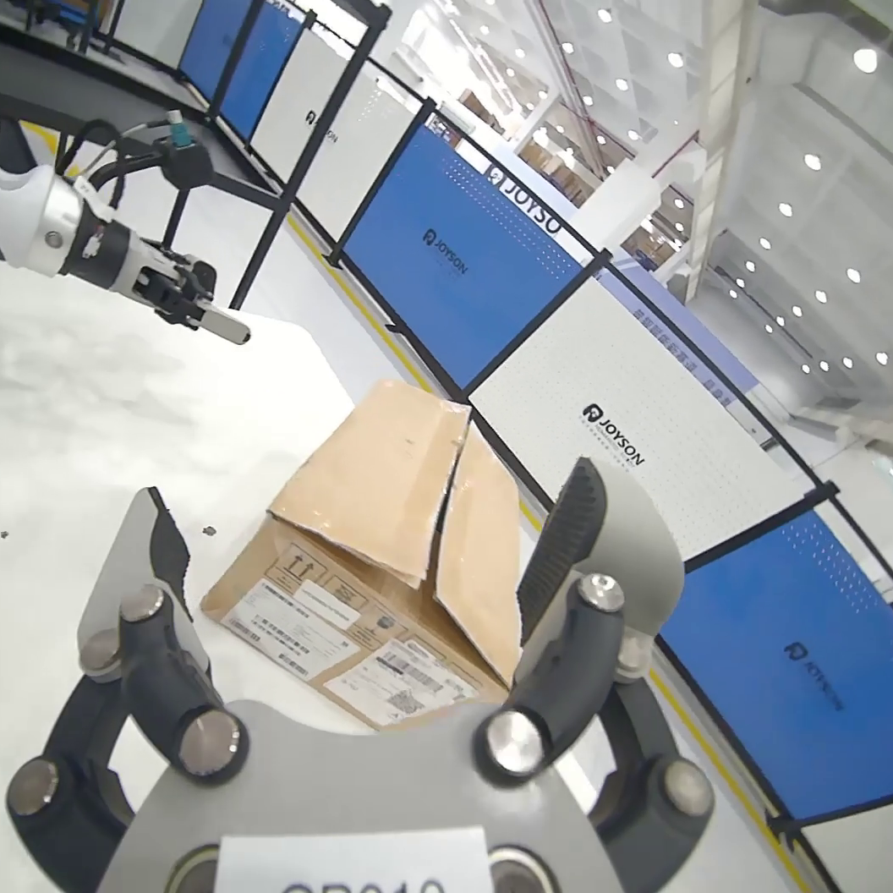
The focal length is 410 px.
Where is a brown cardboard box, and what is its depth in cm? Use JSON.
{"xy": [402, 621], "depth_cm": 30.1}
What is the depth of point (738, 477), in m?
1.909
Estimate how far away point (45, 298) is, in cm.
48.0
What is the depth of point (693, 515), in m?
2.043
